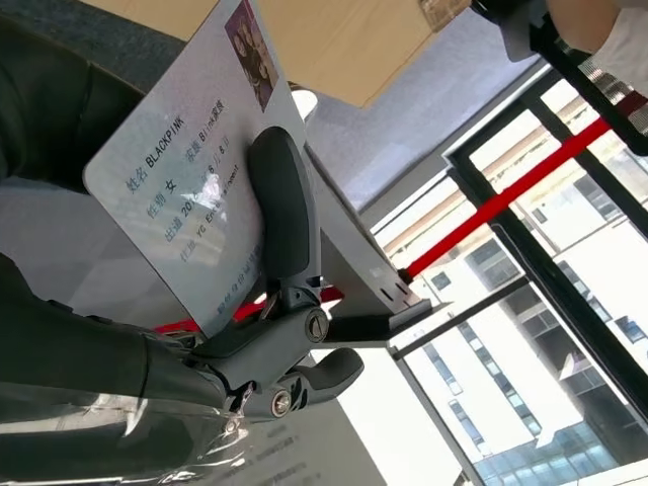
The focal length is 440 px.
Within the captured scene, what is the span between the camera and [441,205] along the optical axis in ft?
13.050

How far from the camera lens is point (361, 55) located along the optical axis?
1.783 feet

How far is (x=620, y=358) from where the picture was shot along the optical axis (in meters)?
3.209

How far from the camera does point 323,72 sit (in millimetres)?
520

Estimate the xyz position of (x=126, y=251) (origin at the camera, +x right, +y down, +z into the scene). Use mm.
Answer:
(-985, 42, 2085)

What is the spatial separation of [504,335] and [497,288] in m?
0.388

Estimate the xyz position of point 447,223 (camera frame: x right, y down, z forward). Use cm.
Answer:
(107.3, -17.3, 395.6)

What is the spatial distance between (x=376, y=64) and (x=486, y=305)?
3.494 metres

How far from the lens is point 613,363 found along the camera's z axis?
3216mm

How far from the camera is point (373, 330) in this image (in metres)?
1.143

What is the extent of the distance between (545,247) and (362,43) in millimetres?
3390

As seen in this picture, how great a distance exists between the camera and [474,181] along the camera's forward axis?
149.47 inches

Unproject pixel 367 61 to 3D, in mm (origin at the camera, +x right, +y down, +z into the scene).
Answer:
(53, -230, 561)

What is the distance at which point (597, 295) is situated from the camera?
3.315m

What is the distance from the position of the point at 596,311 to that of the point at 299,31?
3569mm

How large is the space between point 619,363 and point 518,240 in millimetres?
1075

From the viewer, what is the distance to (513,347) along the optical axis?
362.8 centimetres

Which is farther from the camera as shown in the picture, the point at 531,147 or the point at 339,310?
the point at 531,147

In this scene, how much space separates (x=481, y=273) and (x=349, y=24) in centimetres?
356.7
